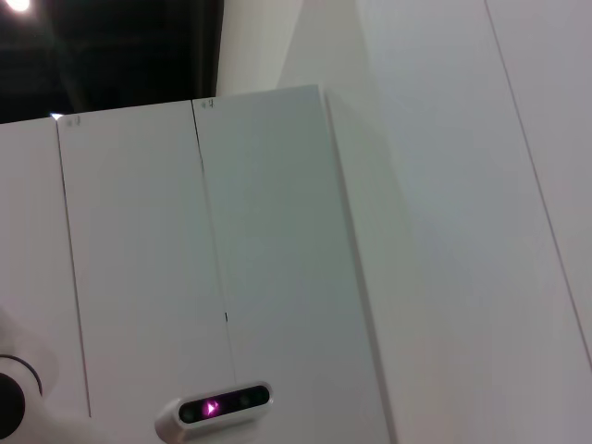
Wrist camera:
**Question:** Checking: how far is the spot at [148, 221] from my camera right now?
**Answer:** 1.52 m

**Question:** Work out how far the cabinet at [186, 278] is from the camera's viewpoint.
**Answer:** 1.50 m

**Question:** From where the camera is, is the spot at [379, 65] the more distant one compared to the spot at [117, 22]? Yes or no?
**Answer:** No

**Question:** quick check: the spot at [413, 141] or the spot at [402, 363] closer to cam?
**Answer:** The spot at [413, 141]

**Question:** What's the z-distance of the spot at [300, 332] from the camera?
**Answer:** 1.50 m

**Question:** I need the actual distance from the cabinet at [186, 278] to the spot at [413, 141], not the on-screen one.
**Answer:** 0.75 m

